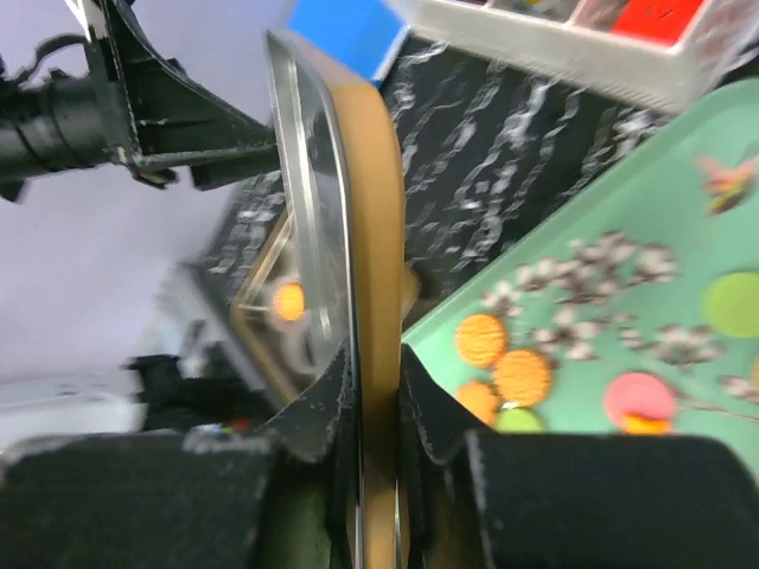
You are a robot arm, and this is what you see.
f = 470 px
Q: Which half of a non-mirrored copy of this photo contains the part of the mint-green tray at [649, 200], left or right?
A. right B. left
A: A
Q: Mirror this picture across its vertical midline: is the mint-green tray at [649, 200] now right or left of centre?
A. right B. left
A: B
